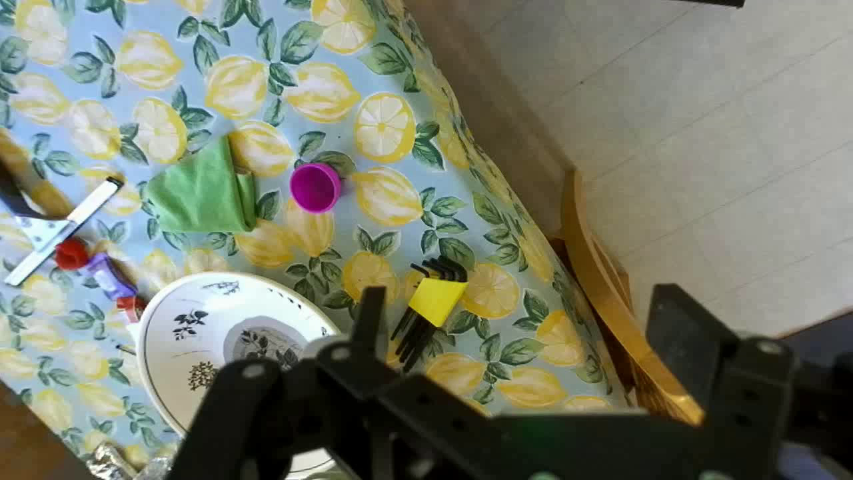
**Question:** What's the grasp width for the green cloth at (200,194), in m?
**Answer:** The real width of the green cloth at (200,194) is roughly 0.103 metres.

